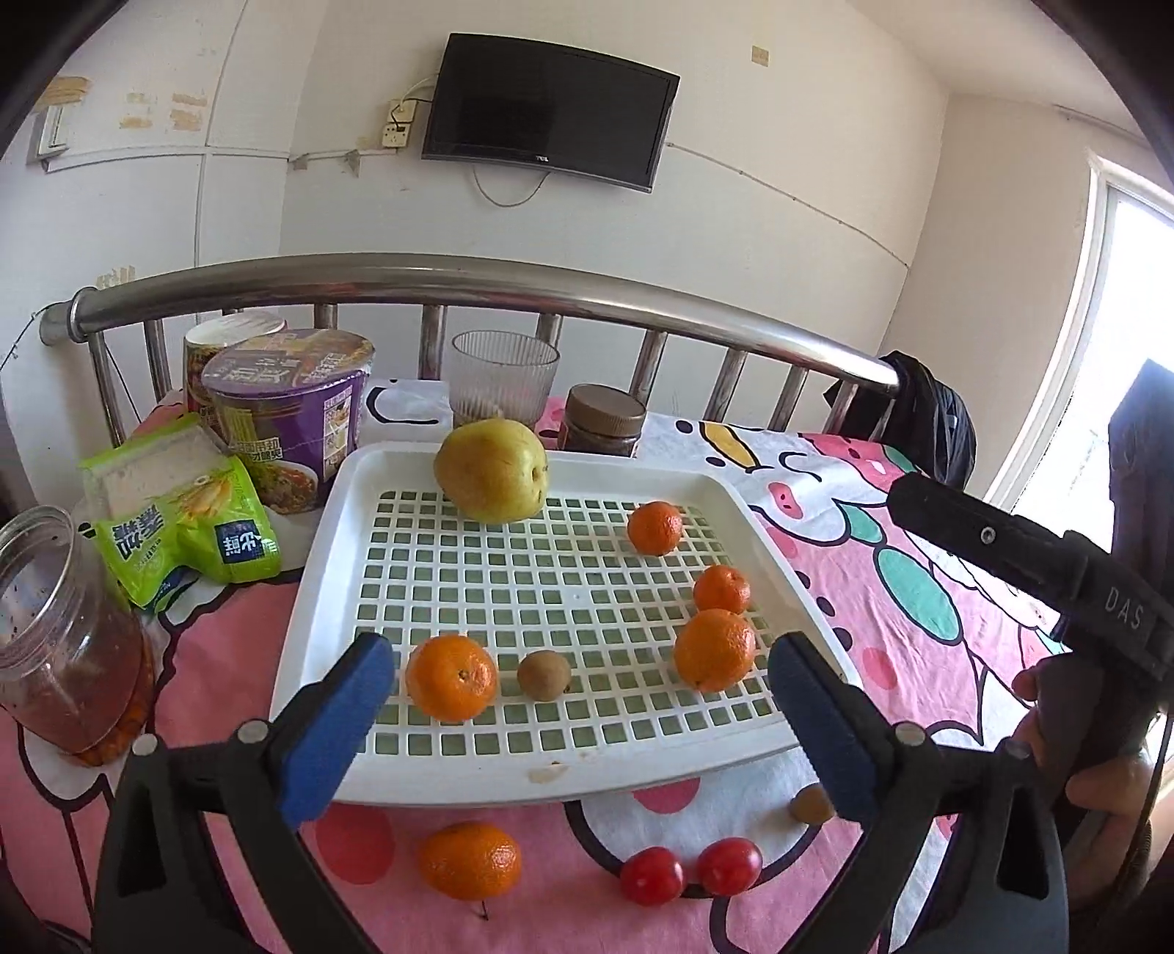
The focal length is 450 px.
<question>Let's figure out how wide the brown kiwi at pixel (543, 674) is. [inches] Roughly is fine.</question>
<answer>roughly 1 in</answer>
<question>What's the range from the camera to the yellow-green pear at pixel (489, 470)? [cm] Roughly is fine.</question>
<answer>Depth: 27 cm.</answer>
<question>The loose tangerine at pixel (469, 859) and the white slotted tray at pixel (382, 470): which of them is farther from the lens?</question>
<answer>It would be the white slotted tray.</answer>
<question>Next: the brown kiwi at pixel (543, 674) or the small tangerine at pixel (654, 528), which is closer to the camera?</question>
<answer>The brown kiwi is the nearer one.</answer>
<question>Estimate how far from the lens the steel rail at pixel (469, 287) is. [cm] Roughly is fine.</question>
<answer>Roughly 46 cm from the viewpoint.</answer>
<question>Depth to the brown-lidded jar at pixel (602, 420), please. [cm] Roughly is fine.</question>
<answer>Somewhere near 37 cm.</answer>
